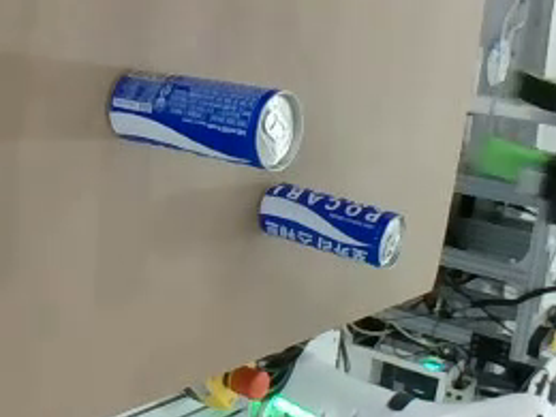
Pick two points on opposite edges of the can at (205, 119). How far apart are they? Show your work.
Real span ~ 4.8 cm
Edges: (198, 152), (214, 81)
Span in the image = sqrt((214 - 198)**2 + (152 - 81)**2) = 73 px
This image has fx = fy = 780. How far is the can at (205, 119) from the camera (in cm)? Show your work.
Distance from the camera = focal length * real span / span in the image = 780 * 4.8 / 73 = 51.3 cm
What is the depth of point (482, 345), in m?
2.819
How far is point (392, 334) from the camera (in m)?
3.109
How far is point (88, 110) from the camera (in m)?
0.520
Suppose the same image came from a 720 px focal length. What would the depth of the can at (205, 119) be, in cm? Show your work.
Distance from the camera = focal length * real span / span in the image = 720 * 4.8 / 73 = 47.3 cm
